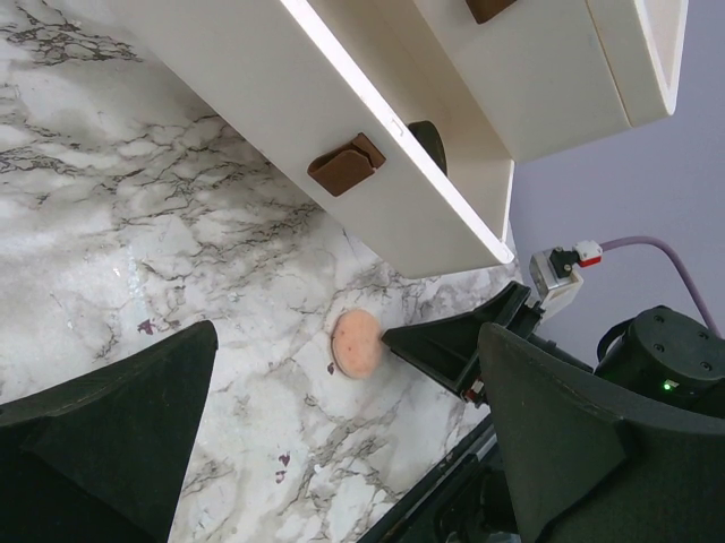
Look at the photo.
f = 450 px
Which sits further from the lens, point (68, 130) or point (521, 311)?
point (521, 311)

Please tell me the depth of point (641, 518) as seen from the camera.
2.6in

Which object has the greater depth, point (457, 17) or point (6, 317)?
point (457, 17)

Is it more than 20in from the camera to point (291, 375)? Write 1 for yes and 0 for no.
0

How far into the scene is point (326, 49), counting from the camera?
7.4in

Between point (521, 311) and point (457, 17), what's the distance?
8.5in

